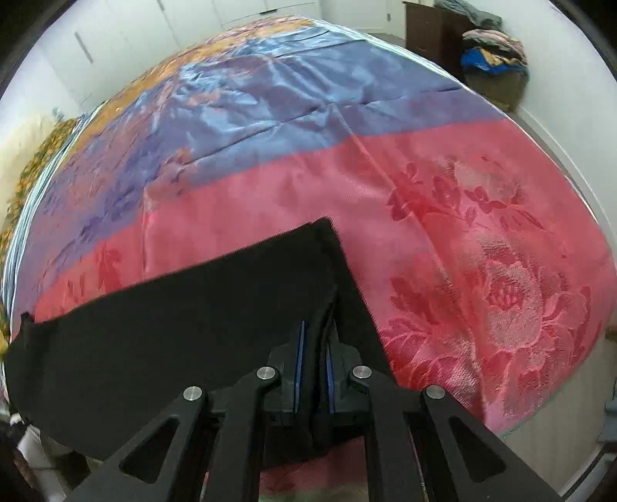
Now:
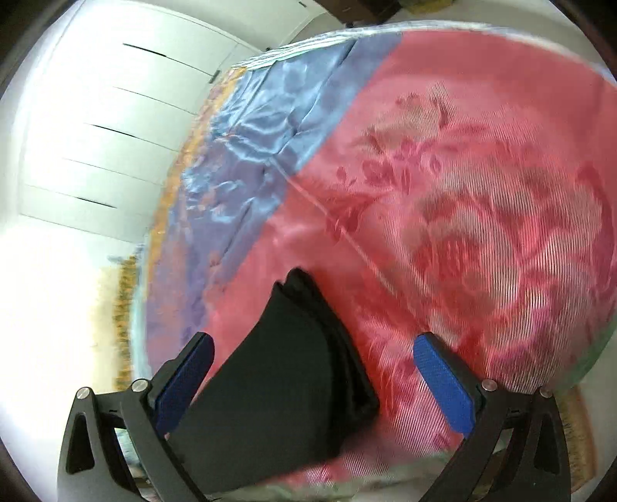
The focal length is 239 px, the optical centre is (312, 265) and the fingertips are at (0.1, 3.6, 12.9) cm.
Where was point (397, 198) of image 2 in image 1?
[458, 223]
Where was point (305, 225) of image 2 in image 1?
[359, 184]
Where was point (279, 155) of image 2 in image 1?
[343, 108]
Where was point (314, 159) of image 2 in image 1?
[385, 137]
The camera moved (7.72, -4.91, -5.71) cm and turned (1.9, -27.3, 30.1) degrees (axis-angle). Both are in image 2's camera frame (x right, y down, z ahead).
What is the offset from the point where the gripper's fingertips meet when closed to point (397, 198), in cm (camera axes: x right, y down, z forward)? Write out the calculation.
In image 1: (458, 223)
Lens distortion: too large to triangulate
Depth by eye ≈ 13.9 cm
Right of the camera ≈ 5.3 cm
Down from the camera ≈ -4.2 cm
From the fingertips = (right, down, depth) - fingertips = (5.3, -4.2, 13.9) - (0.1, 3.6, 12.9) = (5.2, -7.8, 1.0) cm
Between the fingers? no
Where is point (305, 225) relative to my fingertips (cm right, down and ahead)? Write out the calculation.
In image 1: (359, 184)
Lens distortion: small
With the camera's turn undone = (359, 184) rotated by (-1.9, 27.3, -30.1) degrees = (433, 131)
Parallax in x = 433 - 305 = 128 px
Pixels from centre = 433 - 312 = 121 px
Depth = (focal length · move right - pixels from centre · move ahead) / parallax = (239 · 7.72 - 121 · (-5.71)) / 128 = (1845.08 - (-690.91)) / 128 = 2535.99 / 128 = 19.8 cm
Right of the camera = (x - centre x) · depth / focal length = (305 - 312) · 19.8 / 239 = -0.6 cm
Down from the camera = (y - centre y) · depth / focal length = (225 - 265) · 19.8 / 239 = -3.3 cm
From the fingertips = (right, down, depth) - fingertips = (-0.6, -3.3, 19.8) - (0.1, 3.6, 12.9) = (-0.7, -6.9, 6.9) cm
Between the fingers? no
